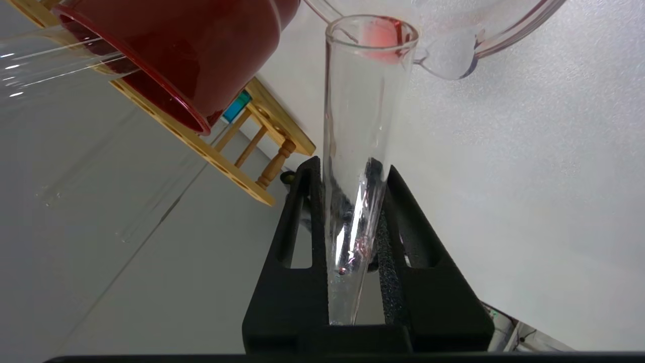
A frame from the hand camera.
more distant of pixel <507, 293> / pixel <310, 102>: pixel <507, 293>
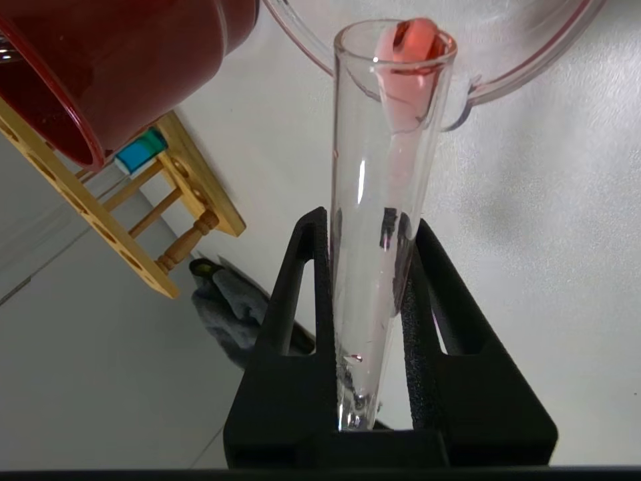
more distant of pixel <50, 186> / pixel <537, 297>: pixel <50, 186>
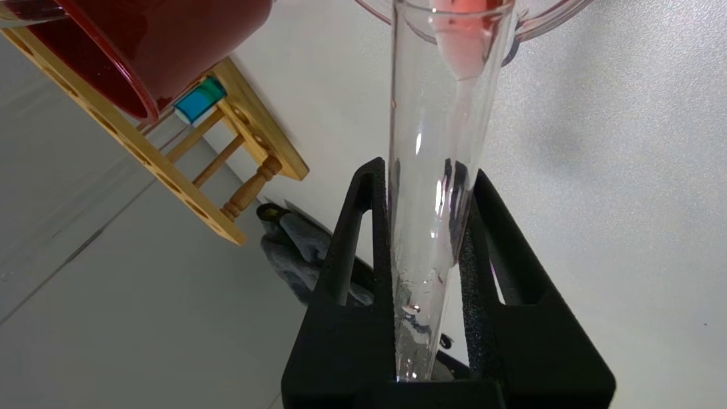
more distant of pixel <517, 133> / pixel <51, 299>: pixel <51, 299>
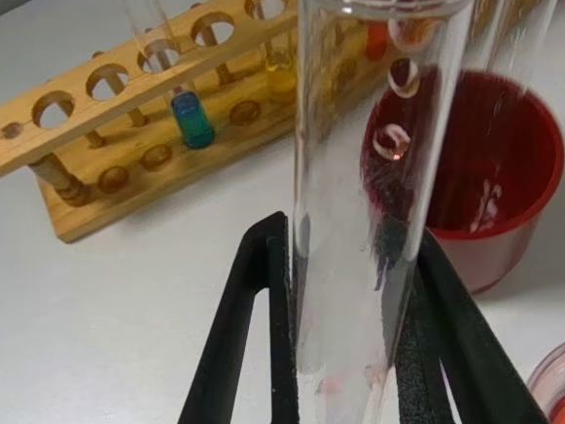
more distant of pixel <166, 147> / pixel <498, 275>: pixel <166, 147>
